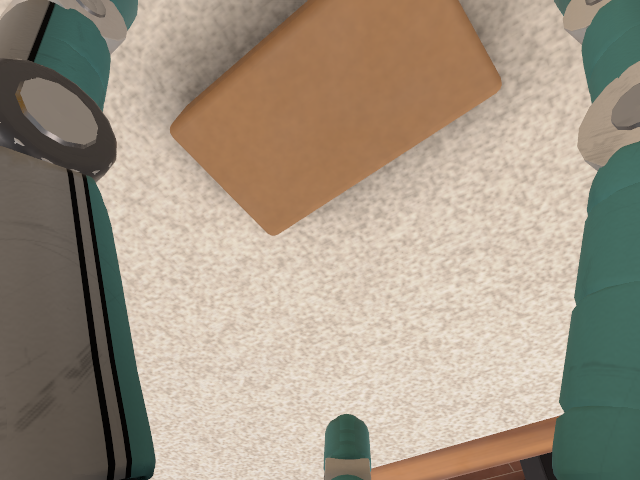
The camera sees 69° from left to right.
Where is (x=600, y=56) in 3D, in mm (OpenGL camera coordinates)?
(42, 28, -71)

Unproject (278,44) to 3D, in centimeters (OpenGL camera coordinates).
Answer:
(-1.8, 8.4, -20.1)

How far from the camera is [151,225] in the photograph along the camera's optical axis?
0.299m

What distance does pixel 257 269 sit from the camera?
0.316 metres

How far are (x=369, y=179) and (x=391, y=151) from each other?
0.048 meters

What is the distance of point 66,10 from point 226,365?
329mm

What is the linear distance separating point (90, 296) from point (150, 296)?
30.2 centimetres

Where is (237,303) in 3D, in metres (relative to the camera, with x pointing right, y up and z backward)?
(-0.059, -0.045, -0.334)

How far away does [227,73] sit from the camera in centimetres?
22.1

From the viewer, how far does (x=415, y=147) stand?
26.1 centimetres

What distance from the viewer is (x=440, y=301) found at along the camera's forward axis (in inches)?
12.80

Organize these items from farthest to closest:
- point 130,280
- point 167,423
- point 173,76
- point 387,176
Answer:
point 167,423
point 130,280
point 387,176
point 173,76

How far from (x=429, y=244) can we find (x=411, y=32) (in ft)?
0.459

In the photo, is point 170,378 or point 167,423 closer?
point 170,378

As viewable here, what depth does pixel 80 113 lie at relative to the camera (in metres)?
0.063

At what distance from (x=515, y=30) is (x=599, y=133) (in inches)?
7.65

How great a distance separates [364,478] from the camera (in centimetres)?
16.5

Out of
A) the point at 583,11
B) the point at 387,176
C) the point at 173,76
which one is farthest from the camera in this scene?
the point at 387,176

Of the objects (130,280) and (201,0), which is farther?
(130,280)

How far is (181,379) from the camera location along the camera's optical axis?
38.5 centimetres

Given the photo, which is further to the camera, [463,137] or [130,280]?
[130,280]

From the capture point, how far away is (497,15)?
0.728 ft

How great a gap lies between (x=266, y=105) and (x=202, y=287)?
157 mm
